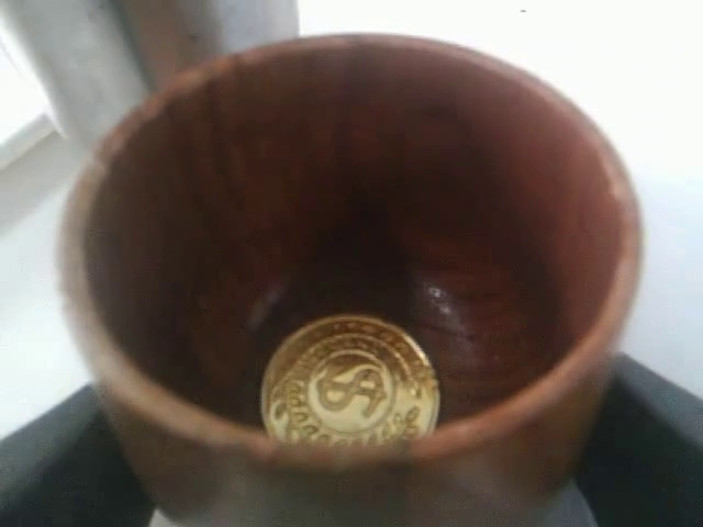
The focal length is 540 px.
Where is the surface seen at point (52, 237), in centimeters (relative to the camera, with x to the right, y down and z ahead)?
(-8.8, 0.0, 16.1)

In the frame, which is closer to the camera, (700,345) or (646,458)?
(646,458)

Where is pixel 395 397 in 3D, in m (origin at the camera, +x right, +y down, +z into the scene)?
(0.009, 0.033, 0.112)

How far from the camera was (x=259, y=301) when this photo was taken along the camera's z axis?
0.117 meters

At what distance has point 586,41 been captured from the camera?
0.236 meters

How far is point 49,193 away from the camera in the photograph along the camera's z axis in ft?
0.568

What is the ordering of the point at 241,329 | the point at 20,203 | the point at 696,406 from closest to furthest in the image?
the point at 696,406 < the point at 241,329 < the point at 20,203

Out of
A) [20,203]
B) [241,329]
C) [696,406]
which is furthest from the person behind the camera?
[20,203]

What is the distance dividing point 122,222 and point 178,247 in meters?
0.016

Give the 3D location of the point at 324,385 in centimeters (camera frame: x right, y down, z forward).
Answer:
(-0.5, 3.1, 11.3)

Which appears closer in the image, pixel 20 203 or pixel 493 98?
pixel 493 98

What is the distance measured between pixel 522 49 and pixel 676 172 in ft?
0.282

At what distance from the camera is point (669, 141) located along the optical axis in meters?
0.189

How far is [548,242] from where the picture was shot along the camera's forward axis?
0.092 metres

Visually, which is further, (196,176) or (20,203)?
(20,203)

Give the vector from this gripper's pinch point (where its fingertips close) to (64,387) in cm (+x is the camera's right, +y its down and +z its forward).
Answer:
(-7.0, 0.2, 1.0)

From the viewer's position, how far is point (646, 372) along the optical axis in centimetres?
9.3

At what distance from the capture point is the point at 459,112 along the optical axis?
9.6cm

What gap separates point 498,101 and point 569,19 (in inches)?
7.57

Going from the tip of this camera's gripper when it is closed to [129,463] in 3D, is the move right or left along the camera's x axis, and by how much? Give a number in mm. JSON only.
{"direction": "left", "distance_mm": 40}

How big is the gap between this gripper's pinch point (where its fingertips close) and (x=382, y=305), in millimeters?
20

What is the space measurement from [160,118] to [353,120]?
0.037 meters

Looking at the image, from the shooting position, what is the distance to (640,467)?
8.5cm

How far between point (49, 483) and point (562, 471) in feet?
0.242

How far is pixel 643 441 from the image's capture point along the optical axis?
0.277 feet

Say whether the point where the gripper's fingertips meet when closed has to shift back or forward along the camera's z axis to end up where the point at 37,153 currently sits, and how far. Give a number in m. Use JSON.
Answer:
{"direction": "forward", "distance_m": 0.065}
